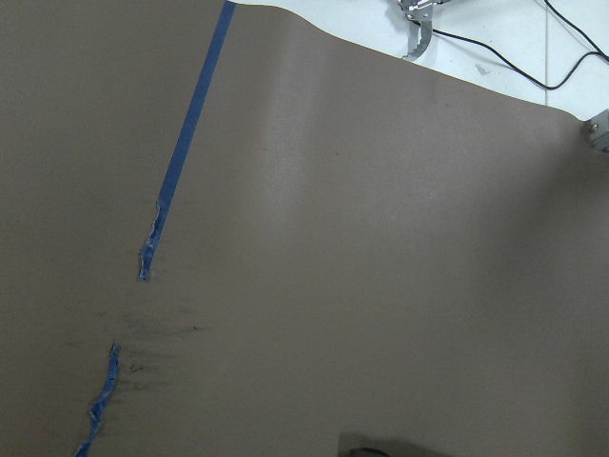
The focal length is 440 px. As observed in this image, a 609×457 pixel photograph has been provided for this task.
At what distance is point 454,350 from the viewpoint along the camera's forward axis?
0.344 meters

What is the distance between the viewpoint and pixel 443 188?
0.387 meters

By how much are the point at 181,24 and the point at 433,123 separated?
0.779 feet

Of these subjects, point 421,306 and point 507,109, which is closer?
point 421,306

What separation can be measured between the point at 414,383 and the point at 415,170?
0.176 metres

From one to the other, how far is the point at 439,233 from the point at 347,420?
0.166 m

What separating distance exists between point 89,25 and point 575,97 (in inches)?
23.43

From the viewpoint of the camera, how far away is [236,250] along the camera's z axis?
1.082ft

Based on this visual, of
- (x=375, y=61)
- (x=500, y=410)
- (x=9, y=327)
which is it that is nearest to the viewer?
(x=9, y=327)

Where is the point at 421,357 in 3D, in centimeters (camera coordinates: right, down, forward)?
(8.8, 9.6, 33.7)

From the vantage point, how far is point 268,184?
0.351 m

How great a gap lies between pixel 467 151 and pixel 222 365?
281 mm

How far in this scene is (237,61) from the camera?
0.377 metres

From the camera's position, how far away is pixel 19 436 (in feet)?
0.876

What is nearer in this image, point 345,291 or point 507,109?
point 345,291

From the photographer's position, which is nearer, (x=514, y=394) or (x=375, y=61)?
(x=514, y=394)

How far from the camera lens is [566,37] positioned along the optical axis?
24.97 inches

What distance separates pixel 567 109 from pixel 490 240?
331 mm

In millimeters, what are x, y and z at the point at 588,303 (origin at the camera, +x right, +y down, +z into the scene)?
(247, 63, 385)

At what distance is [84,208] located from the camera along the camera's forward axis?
1.032 feet

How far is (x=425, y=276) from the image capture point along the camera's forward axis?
1.175ft

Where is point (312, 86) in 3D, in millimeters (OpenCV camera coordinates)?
(7, -127, 387)

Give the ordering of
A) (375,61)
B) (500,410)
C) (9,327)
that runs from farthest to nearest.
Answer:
(375,61) → (500,410) → (9,327)
